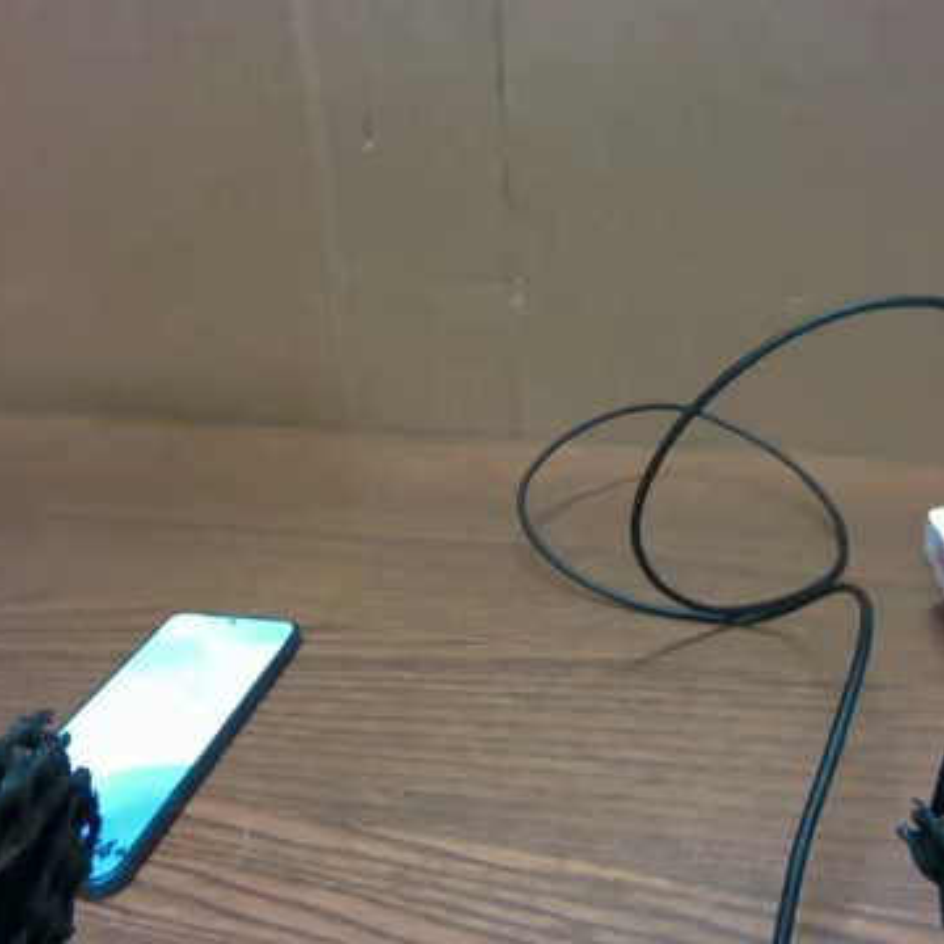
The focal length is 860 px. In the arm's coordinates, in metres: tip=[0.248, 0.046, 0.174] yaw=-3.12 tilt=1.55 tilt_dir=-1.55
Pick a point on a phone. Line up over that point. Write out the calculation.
Phone: at (158, 719)
Spot straight below the gripper: below the picture
Gap right in the picture ≈ -0.168 m
Gap up in the picture ≈ 0.214 m
Picture right, in the arm's axes = (cos(yaw), sin(yaw)) = (cos(-3.12), sin(-3.12)) = (-1.000, -0.022)
Picture up, in the arm's axes = (-sin(yaw), cos(yaw)) = (0.022, -1.000)
Move = gap right * picture right + gap up * picture up = -0.168 * (-1.000, -0.022) + 0.214 * (0.022, -1.000) = (0.173, -0.210) m
Goal = tip + move = (0.248, 0.046) + (0.173, -0.210) = (0.421, -0.164) m
Distance to move = sqrt(0.173^2 + (-0.210)^2) = 0.272 m
Lined up before the move (within 0.02 m)? 0.272 >= 0.02, so no
